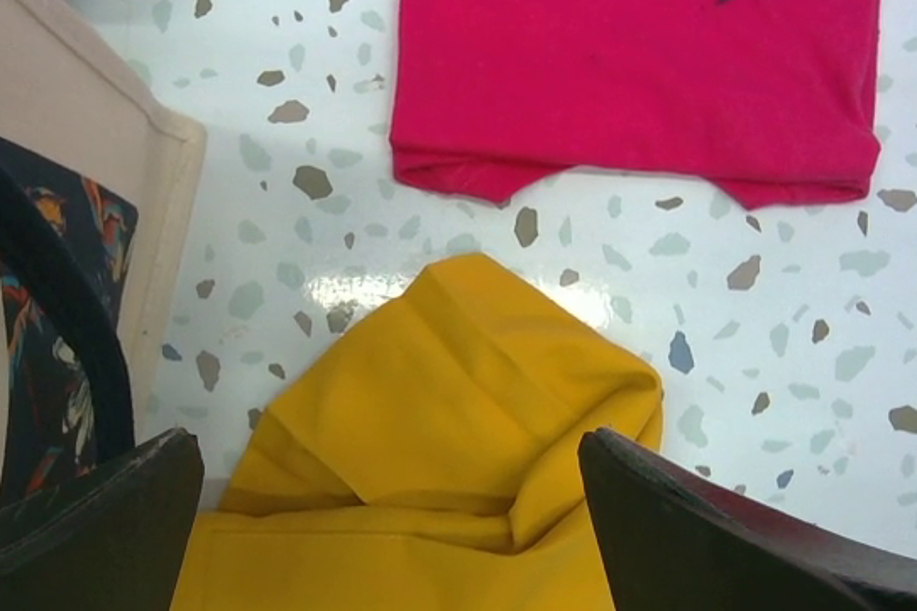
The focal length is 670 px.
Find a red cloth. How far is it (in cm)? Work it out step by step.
Pixel: (721, 66)
Endpoints: (398, 77), (873, 77)
Size in the image = 873 − 398 = 475 px
Real size ≈ 23.7 cm
Depth = focal length × real size ÷ size in the image = 670 × 23.7 ÷ 475 = 33.4 cm
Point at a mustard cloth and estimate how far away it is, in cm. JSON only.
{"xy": [393, 591], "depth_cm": 29.2}
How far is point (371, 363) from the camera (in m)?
0.32
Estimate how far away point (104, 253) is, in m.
0.26
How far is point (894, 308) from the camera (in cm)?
34.4
